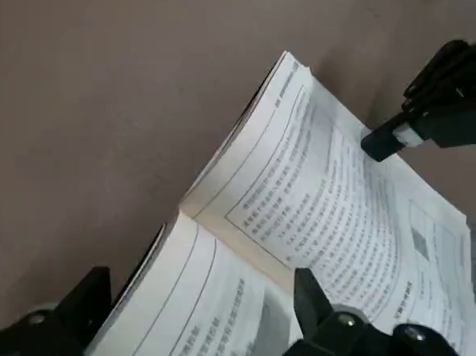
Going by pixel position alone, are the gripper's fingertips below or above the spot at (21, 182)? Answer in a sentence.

The gripper's fingertips appear below the spot at (21, 182) in the picture.

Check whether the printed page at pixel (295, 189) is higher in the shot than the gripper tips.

Yes.

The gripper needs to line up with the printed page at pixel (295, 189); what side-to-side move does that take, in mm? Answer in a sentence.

Relative to the jaws, the side-to-side position of the printed page at pixel (295, 189) is 51 mm to the right.

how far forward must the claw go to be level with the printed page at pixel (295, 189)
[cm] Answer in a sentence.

Ignoring sideways offset, the printed page at pixel (295, 189) is ahead of the fingertips along the gripper's axis by 3.2 cm.

